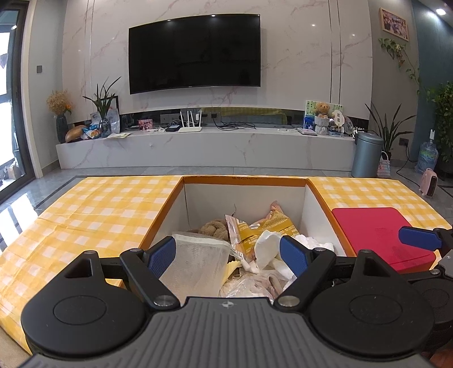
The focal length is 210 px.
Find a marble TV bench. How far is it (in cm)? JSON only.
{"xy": [204, 150], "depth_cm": 169.8}
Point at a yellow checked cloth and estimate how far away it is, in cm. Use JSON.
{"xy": [108, 204], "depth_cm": 46.0}
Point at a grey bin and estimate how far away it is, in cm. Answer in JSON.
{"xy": [367, 154], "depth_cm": 142.2}
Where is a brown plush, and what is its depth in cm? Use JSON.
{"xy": [214, 228], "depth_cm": 30.0}
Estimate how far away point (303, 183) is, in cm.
32.6
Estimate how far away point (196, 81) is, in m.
1.585
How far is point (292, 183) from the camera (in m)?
0.329
